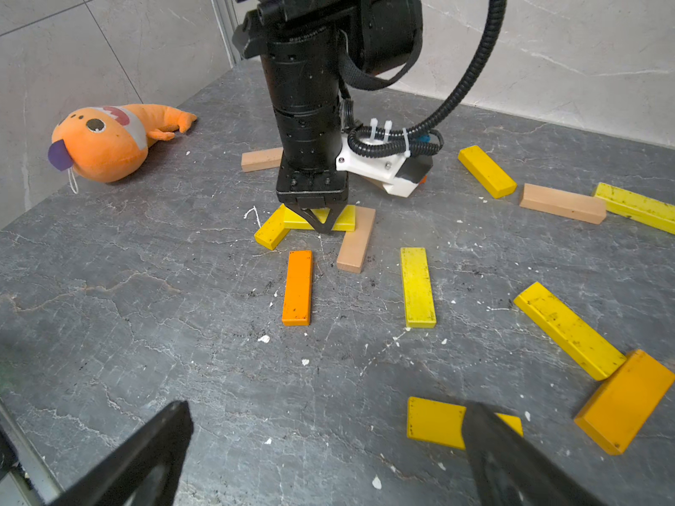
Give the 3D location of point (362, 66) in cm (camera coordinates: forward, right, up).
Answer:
(20.9, 1.8, 12.8)

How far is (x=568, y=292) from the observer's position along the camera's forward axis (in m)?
0.317

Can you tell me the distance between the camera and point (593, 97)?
45.9cm

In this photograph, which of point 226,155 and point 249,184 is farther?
point 226,155

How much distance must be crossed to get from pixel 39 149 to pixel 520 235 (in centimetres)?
79.5

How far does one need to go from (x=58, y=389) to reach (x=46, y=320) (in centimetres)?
9.7

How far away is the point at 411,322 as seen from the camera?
29.5 cm

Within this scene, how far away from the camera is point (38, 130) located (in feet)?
1.600

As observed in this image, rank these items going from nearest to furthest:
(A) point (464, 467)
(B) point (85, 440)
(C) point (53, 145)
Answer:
(A) point (464, 467) < (B) point (85, 440) < (C) point (53, 145)

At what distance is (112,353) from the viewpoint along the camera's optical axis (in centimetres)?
30.9

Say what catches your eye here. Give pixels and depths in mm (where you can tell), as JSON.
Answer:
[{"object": "held yellow block", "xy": [341, 219]}, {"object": "orange block", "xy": [297, 286], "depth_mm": 325}, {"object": "tan block", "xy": [357, 240], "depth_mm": 354}]

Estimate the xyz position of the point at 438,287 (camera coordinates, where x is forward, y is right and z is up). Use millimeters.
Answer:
(329, 116, -37)

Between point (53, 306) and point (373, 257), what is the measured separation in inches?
16.00

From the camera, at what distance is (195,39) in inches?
26.38

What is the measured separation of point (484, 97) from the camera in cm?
53.6

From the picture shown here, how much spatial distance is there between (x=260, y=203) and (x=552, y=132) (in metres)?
0.480

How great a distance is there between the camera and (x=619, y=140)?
17.59 inches

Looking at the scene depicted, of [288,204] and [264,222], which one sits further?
[264,222]
